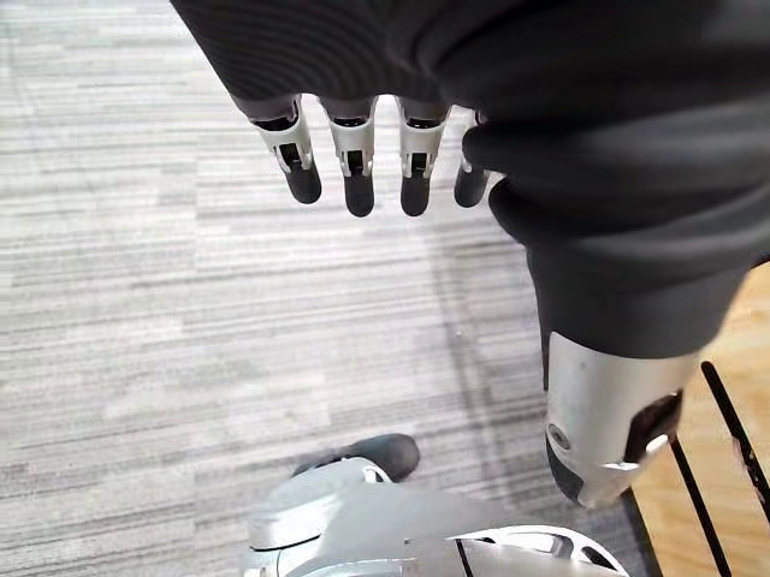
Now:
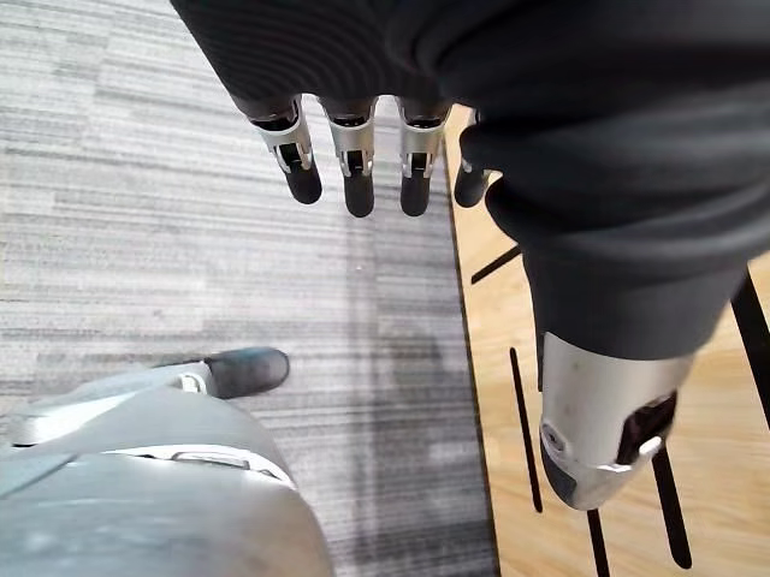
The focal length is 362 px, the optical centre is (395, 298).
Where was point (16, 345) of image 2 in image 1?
[174, 469]
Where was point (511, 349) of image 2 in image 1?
hidden
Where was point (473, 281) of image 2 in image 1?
hidden
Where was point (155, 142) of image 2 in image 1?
[256, 251]
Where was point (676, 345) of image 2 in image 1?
on the gripper
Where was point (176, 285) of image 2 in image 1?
[299, 384]
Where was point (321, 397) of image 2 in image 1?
[454, 474]
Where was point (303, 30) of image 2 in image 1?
on the gripper
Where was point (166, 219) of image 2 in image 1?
[279, 321]
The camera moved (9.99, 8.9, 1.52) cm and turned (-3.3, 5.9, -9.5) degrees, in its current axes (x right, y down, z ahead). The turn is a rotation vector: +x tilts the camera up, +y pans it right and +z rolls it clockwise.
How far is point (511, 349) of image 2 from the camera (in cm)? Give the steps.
Same point in image 1: hidden, so can't triangulate
Depth by eye ≈ 46.4 cm
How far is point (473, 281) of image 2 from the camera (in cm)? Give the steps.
Same point in image 1: hidden, so can't triangulate
Depth by eye ≈ 55.8 cm
